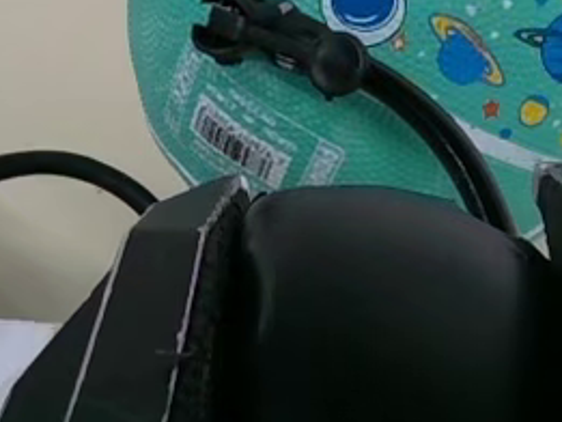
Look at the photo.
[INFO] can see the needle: No.
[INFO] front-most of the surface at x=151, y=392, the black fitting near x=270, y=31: The surface at x=151, y=392.
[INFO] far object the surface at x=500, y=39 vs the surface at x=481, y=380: The surface at x=500, y=39.
